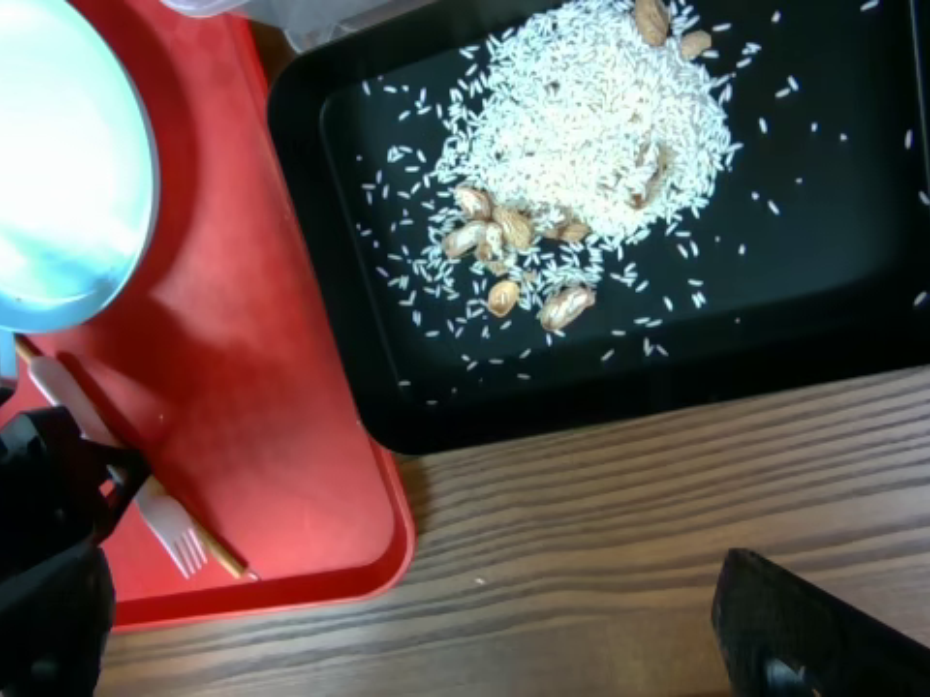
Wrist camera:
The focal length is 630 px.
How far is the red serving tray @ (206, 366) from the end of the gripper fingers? ~28.9 centimeters
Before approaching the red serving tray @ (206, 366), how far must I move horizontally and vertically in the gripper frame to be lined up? left 11.9 centimeters, then down 8.8 centimeters
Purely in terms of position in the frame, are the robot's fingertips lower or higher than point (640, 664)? higher
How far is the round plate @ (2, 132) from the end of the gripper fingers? ~36.8 centimeters
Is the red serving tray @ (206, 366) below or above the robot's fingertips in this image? above
